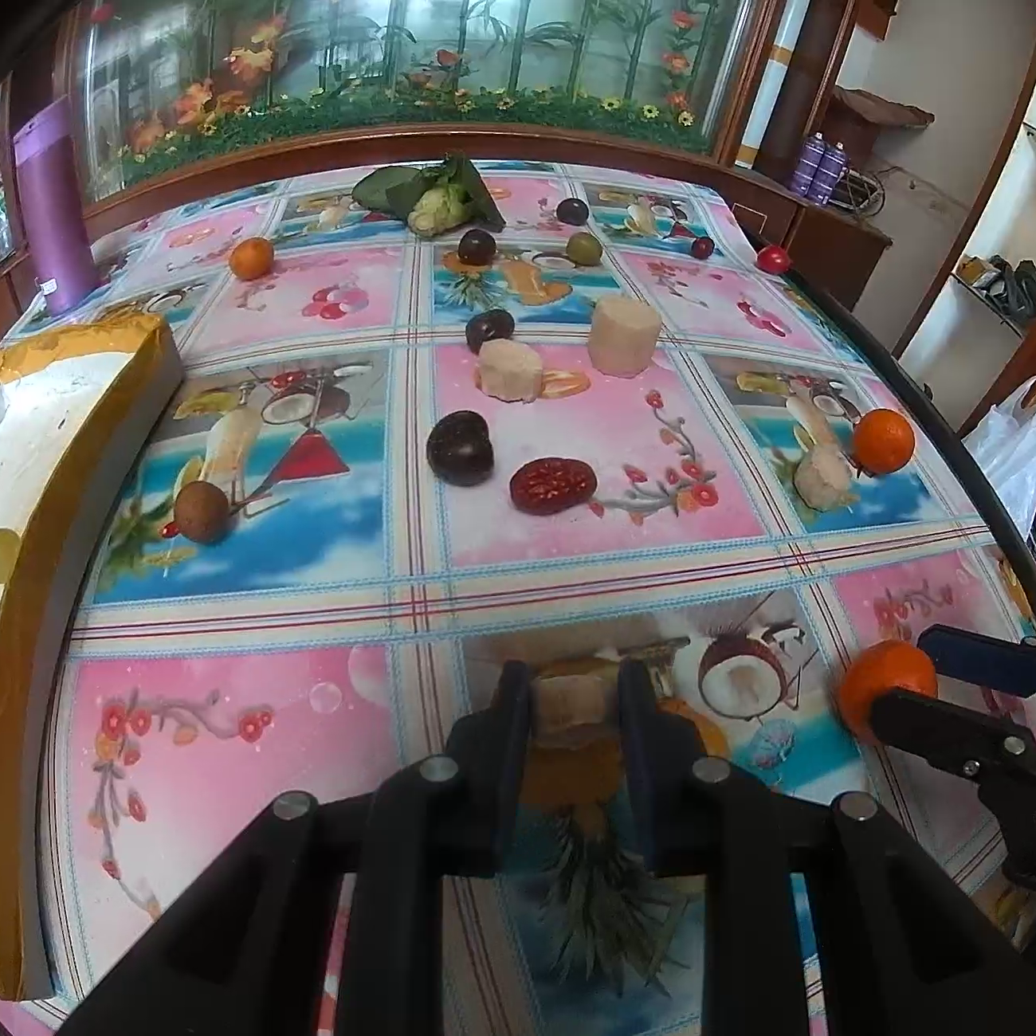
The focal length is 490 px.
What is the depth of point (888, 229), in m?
1.07
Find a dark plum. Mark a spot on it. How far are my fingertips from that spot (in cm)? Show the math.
Where the fingertips would meet: pixel (570, 676), depth ≈ 13.1 cm
Dark plum: pixel (461, 447), depth ≈ 16.0 cm
Ahead = object depth − fingertip depth = 16.0 − 13.1 = 2.9 cm
Right of the fingertips ≈ -3.7 cm
Down from the fingertips ≈ -6.9 cm
Straight-line distance = √(ahead² + right² + down²) = √(2.9² + (-3.7)² + (-6.9)²) = 8.3 cm
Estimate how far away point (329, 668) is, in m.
0.13
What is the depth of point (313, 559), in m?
0.14
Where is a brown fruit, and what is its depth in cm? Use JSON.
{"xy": [199, 511], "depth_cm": 12.7}
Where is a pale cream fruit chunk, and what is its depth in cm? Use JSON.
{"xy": [570, 708], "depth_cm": 11.1}
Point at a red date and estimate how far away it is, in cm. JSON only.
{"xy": [552, 485], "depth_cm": 16.3}
